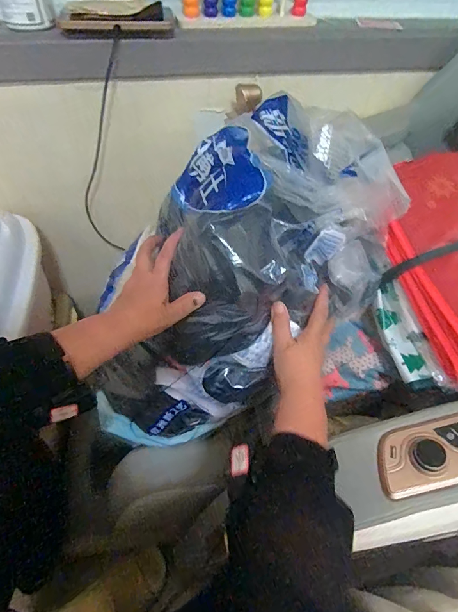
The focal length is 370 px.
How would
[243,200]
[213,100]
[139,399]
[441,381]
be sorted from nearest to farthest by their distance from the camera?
1. [243,200]
2. [441,381]
3. [139,399]
4. [213,100]

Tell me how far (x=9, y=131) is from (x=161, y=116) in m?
0.286

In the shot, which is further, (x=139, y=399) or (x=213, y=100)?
(x=213, y=100)

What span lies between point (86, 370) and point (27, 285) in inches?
12.74

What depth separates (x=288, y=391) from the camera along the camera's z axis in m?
0.402

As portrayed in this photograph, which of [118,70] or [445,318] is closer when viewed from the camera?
[445,318]

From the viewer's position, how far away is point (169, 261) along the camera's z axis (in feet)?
1.483

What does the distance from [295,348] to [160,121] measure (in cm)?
55.4

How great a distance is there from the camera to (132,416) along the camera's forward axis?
1.731ft

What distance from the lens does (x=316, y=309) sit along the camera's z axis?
46.4 centimetres

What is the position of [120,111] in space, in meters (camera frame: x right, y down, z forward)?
(-0.207, -0.370, 0.693)

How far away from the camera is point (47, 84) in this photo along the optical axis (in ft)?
2.079

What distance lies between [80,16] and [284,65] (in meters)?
0.362

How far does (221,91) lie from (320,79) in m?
0.207

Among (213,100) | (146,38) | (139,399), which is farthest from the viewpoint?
(213,100)

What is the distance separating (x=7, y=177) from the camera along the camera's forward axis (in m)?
0.757

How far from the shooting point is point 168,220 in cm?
48.8

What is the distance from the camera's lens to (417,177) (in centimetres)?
51.0

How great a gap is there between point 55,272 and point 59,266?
0.064 ft

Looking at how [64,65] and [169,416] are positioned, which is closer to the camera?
[169,416]

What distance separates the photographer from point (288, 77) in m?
0.716

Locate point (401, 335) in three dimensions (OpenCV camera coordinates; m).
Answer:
(0.236, 0.040, 0.506)

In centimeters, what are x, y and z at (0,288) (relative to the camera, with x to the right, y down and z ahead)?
(-37.8, -2.8, 60.8)
